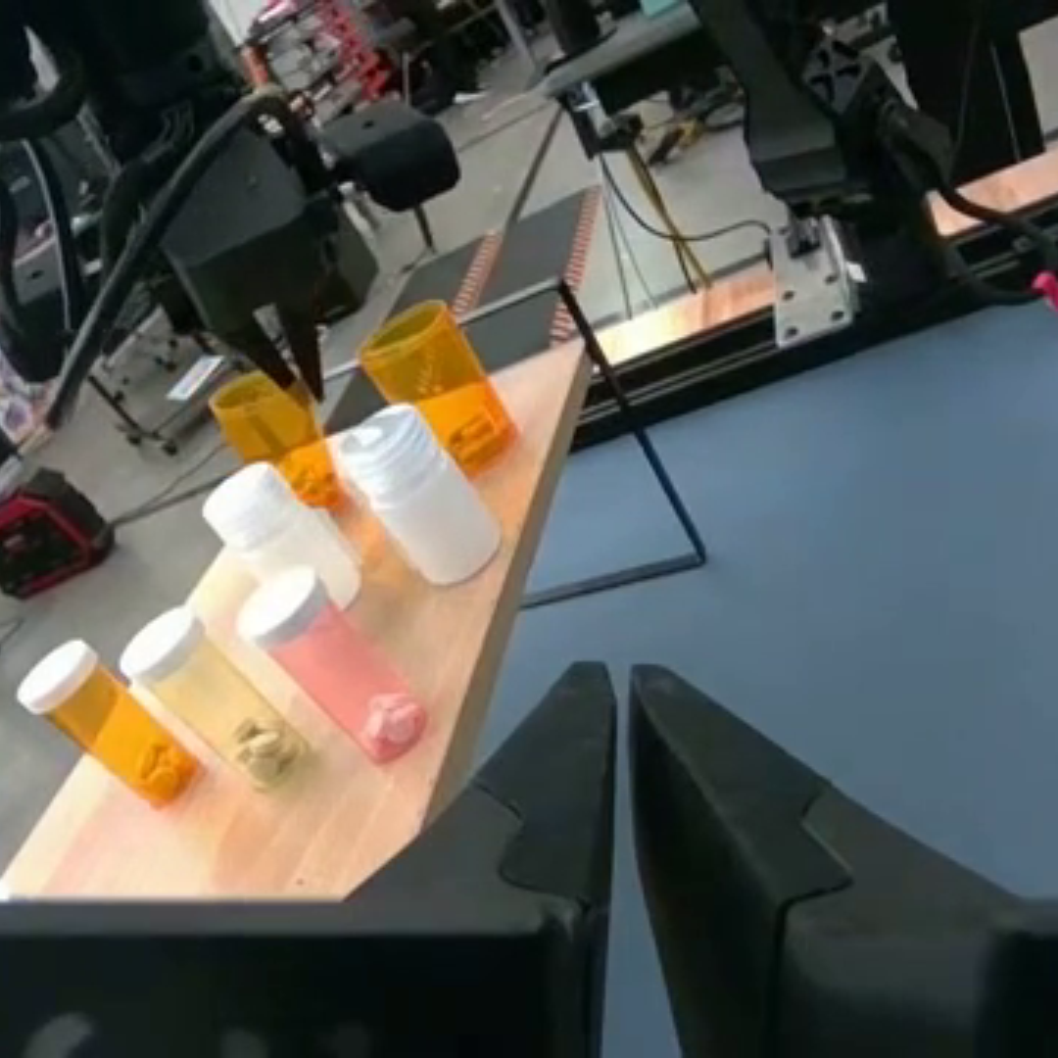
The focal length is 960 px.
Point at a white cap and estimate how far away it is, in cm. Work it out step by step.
Position in the image: (163, 645)
Edge pixels: (132, 677), (192, 617)
Span in the image = sqrt((192 - 132)^2 + (677 - 617)^2) = 85 px
Physical span ≈ 2.4 cm
Depth = focal length * physical span / span in the image = 960 * 2.4 / 85 = 27.1 cm
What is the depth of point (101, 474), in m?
4.212
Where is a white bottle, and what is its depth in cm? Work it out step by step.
Position in the image: (398, 468)
Edge pixels: (365, 422), (474, 572)
Span in the image = sqrt((474 - 365)^2 + (572 - 422)^2) = 185 px
Physical span ≈ 6.5 cm
Depth = focal length * physical span / span in the image = 960 * 6.5 / 185 = 33.7 cm
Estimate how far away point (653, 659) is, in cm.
48.8
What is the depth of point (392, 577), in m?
0.372
